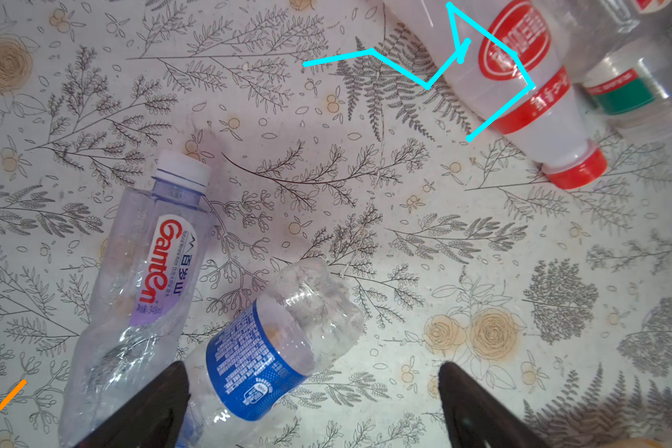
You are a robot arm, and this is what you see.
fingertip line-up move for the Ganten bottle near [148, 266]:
4 inches left; 0 inches up.
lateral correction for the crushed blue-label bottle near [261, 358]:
1 inch left.
